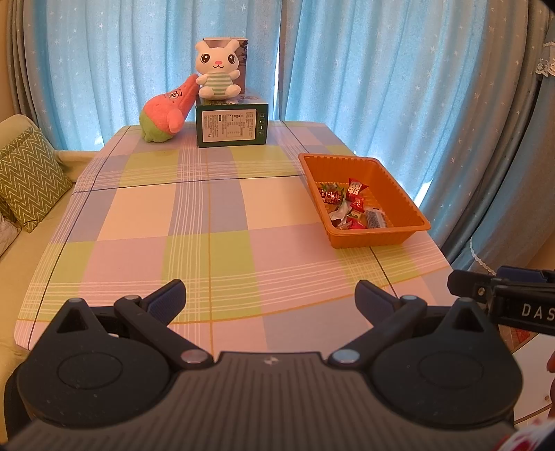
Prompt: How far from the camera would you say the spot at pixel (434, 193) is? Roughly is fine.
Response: Close to 120 centimetres.

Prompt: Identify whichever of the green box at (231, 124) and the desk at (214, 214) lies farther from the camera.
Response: The green box is farther.

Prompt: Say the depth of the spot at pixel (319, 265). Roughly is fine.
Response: 43 centimetres from the camera.

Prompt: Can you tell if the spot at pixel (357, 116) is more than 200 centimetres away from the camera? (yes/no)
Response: no

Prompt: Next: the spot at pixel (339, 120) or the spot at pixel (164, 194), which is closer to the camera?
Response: the spot at pixel (164, 194)

